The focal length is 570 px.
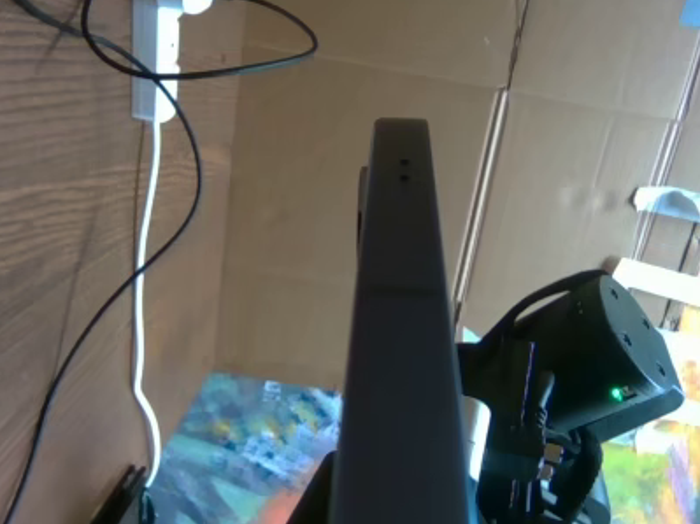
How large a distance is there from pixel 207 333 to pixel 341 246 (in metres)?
0.281

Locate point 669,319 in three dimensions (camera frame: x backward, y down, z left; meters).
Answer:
(-1.054, 0.110, -0.607)

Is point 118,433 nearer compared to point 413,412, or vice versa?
point 413,412

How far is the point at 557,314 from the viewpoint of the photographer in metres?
0.247

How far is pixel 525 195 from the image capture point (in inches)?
39.55

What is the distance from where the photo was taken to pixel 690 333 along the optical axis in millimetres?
1062

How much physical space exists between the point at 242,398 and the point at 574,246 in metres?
0.696

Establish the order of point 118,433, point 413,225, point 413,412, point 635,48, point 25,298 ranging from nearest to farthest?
point 413,412, point 413,225, point 25,298, point 118,433, point 635,48

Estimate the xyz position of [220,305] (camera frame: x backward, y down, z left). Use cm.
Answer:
(-106.8, 8.2, 24.0)

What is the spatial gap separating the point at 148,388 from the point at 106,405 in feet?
0.424

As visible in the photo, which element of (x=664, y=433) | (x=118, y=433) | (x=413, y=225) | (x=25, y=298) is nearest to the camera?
(x=413, y=225)

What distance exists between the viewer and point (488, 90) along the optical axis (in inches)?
37.83

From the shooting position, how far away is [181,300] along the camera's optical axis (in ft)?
2.668

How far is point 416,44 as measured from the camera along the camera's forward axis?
3.108 feet

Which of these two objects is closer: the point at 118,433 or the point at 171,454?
the point at 118,433

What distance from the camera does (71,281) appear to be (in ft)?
1.567

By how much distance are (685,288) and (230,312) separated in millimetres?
852

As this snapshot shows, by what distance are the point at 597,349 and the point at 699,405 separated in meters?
1.088

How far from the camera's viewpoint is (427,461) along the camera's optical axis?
6.6cm

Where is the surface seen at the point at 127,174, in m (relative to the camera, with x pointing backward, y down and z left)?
(-0.562, -0.085, 0.215)

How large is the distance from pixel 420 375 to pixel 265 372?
1067 millimetres

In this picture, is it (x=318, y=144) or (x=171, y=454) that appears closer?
(x=318, y=144)

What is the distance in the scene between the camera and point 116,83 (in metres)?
0.508
